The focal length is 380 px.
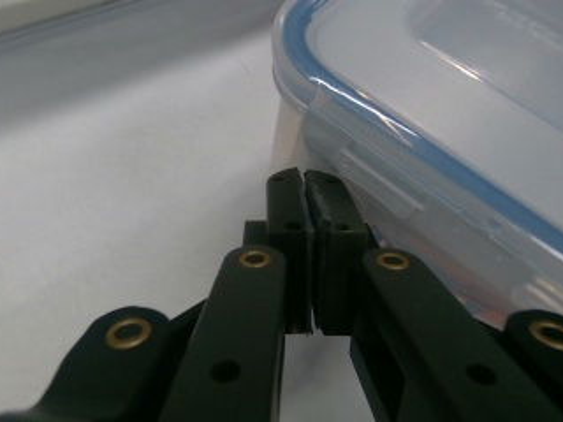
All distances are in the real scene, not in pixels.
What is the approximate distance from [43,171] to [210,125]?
6.2 cm

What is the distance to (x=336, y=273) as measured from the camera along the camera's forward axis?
82 millimetres

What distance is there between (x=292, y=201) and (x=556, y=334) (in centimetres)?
5.8

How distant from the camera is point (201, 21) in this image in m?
0.173

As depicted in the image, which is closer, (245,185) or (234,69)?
(245,185)

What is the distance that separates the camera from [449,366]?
52 millimetres

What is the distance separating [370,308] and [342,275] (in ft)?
0.039

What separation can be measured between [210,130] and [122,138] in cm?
3.3

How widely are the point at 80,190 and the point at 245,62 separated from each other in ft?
0.285

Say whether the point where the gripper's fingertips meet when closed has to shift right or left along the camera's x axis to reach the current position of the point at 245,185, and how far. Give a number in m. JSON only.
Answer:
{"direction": "left", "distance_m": 0.022}

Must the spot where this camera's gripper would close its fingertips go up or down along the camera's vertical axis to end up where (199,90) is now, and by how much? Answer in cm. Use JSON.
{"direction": "up", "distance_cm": 5.2}

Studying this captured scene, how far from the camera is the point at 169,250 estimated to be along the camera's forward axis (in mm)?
127

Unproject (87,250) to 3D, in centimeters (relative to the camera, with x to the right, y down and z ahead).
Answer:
(-6.3, 1.3, 12.3)

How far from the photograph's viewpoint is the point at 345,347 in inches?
4.86

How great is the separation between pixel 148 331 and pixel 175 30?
0.149m

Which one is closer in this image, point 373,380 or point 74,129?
point 373,380

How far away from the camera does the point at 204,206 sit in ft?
0.446

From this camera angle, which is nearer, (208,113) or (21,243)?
(21,243)

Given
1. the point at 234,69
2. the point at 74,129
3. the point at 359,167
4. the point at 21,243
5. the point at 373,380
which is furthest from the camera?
the point at 234,69

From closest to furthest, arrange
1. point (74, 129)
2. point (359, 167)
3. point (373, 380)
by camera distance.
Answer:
point (373, 380)
point (359, 167)
point (74, 129)

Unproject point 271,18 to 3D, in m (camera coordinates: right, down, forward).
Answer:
(-0.005, -0.091, 0.181)

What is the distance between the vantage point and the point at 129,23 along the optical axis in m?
0.166

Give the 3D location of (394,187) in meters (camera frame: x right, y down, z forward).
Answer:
(0.029, -0.006, 0.097)

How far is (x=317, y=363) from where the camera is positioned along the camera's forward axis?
0.120 metres

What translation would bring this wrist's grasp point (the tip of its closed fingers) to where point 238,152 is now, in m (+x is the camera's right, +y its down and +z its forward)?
(-0.025, -0.025, 0.036)

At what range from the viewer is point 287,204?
0.307ft

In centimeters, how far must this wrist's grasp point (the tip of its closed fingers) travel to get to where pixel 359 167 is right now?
2.1
